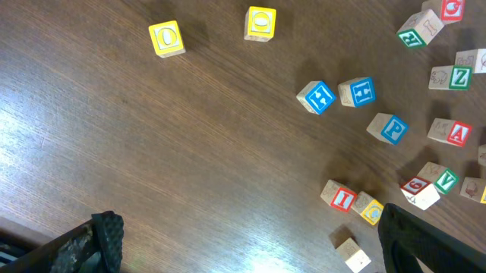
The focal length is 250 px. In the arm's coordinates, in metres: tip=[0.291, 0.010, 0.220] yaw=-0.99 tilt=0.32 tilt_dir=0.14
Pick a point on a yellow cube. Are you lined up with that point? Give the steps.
Yellow cube: at (260, 15)
Spot straight below the gripper: (218, 133)
Error right in the picture ≈ 0.048 m
Error up in the picture ≈ 0.136 m
Picture right, in the arm's axes = (cos(yaw), sin(yaw)) = (cos(-0.99), sin(-0.99)) = (0.549, -0.836)
Picture up, in the arm's axes = (-sin(yaw), cos(yaw)) = (0.836, 0.549)
Move = error right · picture right + error up · picture up = 0.048 · (0.549, -0.836) + 0.136 · (0.836, 0.549) = (0.140, 0.035) m
New position = tip + move = (0.291, 0.010) + (0.140, 0.035) = (0.431, 0.045) m
Length of the move = √(0.140² + 0.035²) = 0.144 m
Lined up (within 0.02 m)? 0.144 ≥ 0.02, so no
